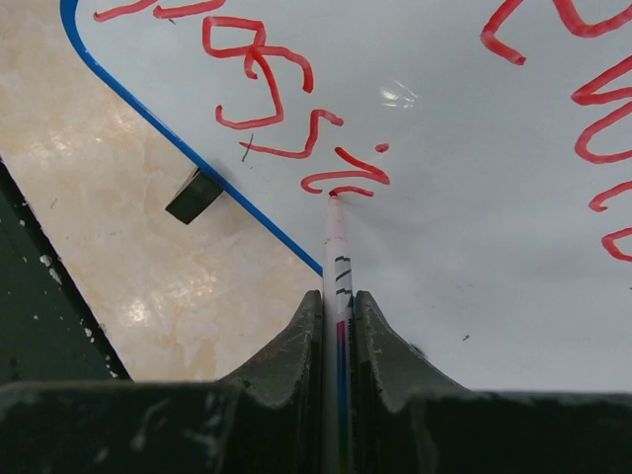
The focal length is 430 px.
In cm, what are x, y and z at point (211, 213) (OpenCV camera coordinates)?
(-5.7, -1.3, 24.4)

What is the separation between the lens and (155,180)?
0.236 meters

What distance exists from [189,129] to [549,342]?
190 millimetres

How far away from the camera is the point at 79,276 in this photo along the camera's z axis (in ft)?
0.801

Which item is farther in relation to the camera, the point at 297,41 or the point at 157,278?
the point at 157,278

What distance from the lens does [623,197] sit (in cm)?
12.7

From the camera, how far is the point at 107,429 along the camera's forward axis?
33 mm

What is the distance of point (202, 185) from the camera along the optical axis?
0.197 m

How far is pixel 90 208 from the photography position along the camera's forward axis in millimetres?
236

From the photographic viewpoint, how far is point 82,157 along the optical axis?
22.9 centimetres

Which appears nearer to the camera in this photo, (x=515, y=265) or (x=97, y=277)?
(x=515, y=265)

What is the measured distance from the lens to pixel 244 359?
269 millimetres

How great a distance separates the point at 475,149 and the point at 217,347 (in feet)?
0.635

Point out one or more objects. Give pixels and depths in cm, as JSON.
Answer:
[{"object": "marker", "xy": [335, 242], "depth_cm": 15.3}]

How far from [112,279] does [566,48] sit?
239 millimetres

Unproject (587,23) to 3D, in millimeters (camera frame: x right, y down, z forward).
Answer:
(69, -55, 103)

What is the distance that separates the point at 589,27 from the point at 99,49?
179 mm

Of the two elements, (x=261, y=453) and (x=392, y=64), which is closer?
(x=261, y=453)
